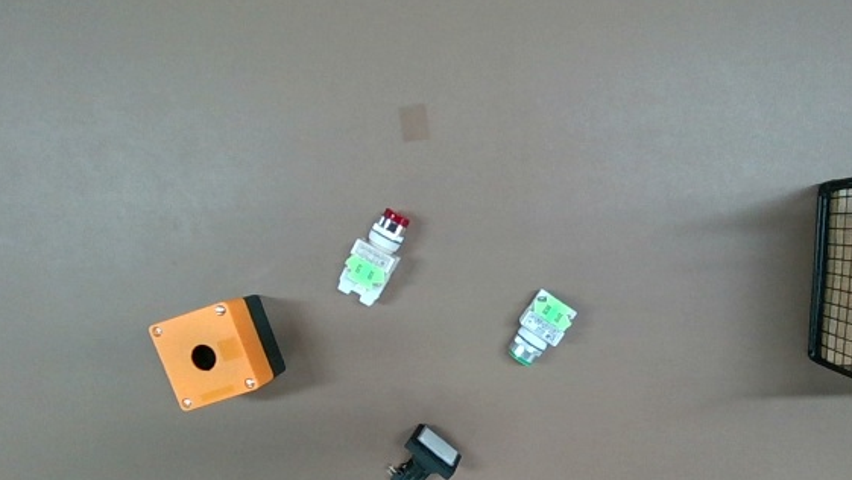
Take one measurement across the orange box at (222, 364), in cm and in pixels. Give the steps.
Physical size ≈ 7.5 cm
Edge pixels: (204, 309), (232, 395)
Size in pixels = √((232 − 204)² + (395 − 309)²) = 90 px
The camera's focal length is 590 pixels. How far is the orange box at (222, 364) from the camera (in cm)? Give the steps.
Depth = focal length × physical size / size in pixels = 590 × 7.5 / 90 = 49.2 cm
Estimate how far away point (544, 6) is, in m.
0.487
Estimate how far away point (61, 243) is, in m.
0.534
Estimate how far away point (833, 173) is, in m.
0.503
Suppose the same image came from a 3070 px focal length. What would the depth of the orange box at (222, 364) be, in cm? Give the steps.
Depth = focal length × physical size / size in pixels = 3070 × 7.5 / 90 = 255.8 cm
